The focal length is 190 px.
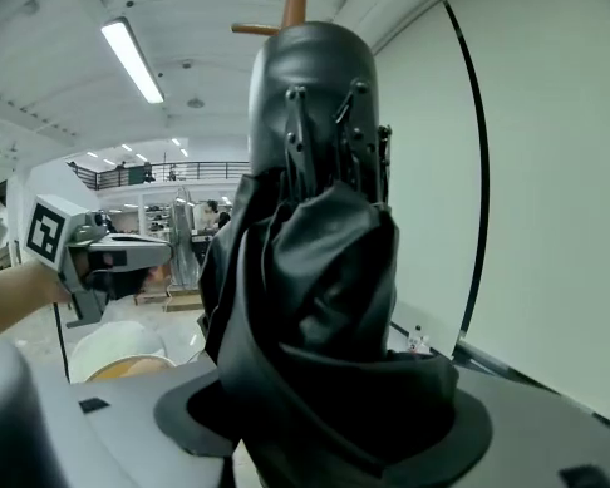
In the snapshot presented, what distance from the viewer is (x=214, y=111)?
8.550ft

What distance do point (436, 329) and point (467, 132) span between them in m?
1.002

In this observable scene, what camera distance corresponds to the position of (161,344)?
132.7 cm

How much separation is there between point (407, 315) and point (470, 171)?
34.52 inches

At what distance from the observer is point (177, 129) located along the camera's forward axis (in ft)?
9.070

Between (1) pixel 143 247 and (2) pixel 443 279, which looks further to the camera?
(2) pixel 443 279

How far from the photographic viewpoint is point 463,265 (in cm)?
70.3

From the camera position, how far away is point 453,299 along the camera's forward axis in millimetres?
744

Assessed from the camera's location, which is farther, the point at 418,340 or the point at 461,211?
the point at 418,340

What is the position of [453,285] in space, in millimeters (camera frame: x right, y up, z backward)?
(719, -187, -749)

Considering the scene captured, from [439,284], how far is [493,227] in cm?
39.0

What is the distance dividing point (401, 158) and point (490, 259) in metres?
0.770

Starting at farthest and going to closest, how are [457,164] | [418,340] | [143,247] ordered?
[418,340] → [457,164] → [143,247]

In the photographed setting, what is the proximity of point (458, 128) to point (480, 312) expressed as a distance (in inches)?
33.82

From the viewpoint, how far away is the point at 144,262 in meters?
0.194

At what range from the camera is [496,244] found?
0.557 metres

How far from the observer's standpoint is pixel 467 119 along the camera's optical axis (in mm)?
618

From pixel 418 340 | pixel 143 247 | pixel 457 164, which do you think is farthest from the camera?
pixel 418 340

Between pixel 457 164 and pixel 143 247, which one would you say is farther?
pixel 457 164

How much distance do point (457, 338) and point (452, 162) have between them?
2.838ft

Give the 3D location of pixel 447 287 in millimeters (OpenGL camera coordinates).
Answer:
(709, -206, -782)

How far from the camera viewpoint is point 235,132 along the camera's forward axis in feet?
10.051

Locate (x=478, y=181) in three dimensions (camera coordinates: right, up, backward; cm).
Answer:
(73.3, 29.2, -61.8)
